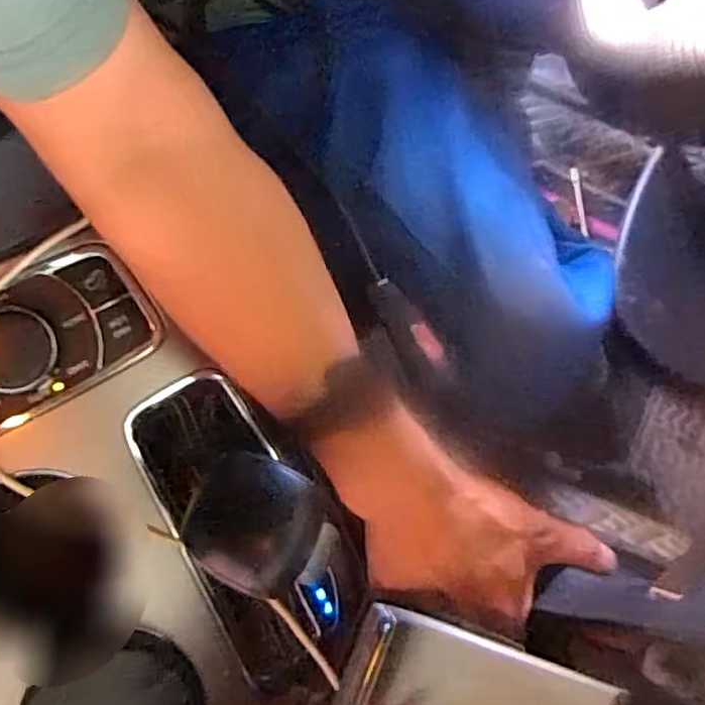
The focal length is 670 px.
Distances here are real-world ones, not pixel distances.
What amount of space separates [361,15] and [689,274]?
1.972ft

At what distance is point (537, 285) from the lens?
0.400 meters

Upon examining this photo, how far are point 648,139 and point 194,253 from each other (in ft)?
2.480

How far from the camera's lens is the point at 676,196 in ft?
2.859

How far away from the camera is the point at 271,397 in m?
0.354

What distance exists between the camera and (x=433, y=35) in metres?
0.450

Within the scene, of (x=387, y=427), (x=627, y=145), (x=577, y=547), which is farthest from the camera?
(x=627, y=145)

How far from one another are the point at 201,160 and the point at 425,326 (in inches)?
5.95

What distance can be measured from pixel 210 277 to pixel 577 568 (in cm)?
26.4

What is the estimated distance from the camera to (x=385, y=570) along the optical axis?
383 millimetres

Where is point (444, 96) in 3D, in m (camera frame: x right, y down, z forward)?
(0.055, -0.165, 0.427)

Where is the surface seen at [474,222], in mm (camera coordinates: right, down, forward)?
(67, -77, 393)

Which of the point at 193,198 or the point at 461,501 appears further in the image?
the point at 461,501

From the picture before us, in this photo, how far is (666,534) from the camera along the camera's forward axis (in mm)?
669

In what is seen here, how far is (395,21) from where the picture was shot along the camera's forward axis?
439 mm

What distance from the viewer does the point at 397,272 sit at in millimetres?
384

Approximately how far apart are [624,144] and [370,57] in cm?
56.3

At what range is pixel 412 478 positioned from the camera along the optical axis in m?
0.357

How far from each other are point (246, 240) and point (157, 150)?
0.058 meters

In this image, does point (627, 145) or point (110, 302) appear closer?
point (110, 302)

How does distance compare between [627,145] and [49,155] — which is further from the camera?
[627,145]

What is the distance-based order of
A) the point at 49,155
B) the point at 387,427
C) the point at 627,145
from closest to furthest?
the point at 49,155 < the point at 387,427 < the point at 627,145

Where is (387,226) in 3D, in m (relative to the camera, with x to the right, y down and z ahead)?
(0.018, -0.076, 0.394)
